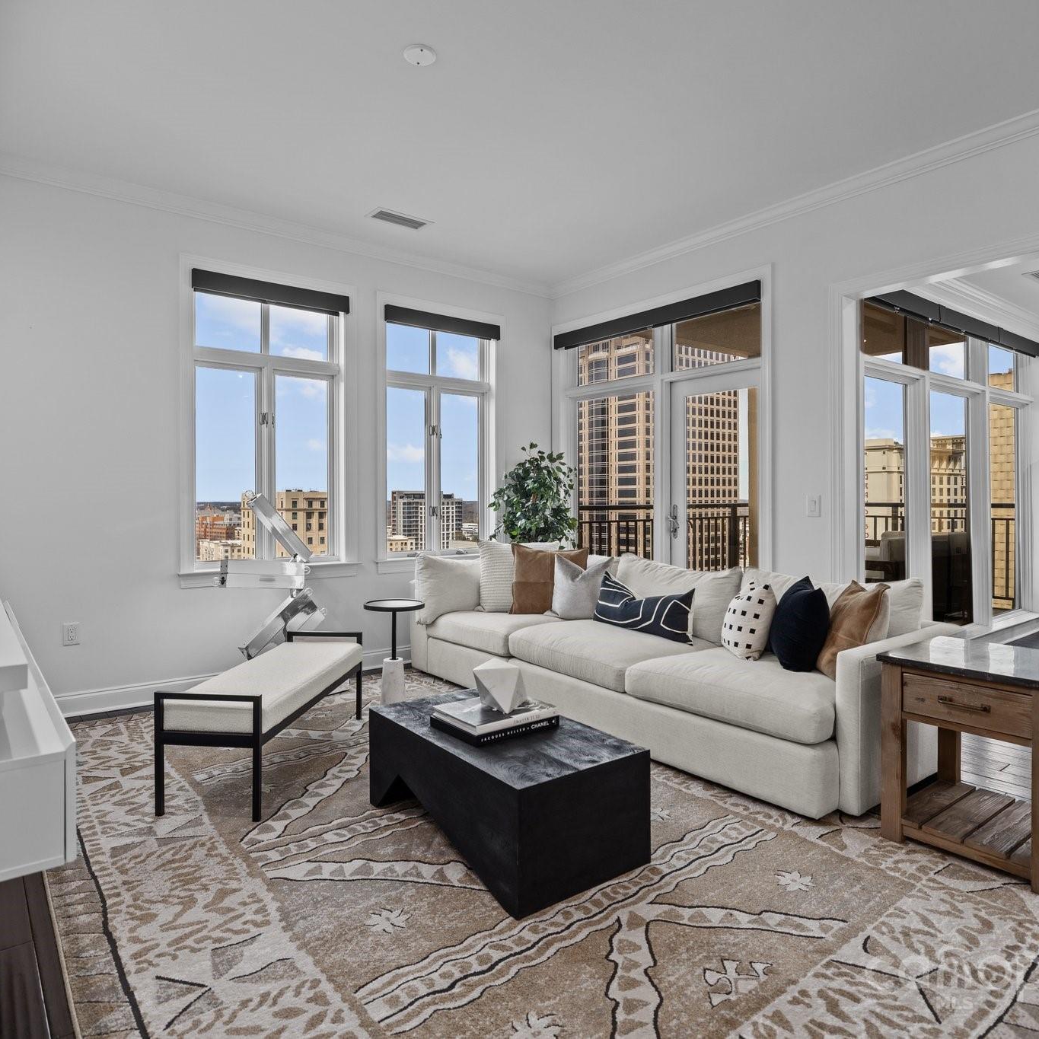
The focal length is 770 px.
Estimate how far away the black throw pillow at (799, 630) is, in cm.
294.9
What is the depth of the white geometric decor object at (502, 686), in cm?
255.9
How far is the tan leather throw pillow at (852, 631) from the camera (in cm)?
290.0
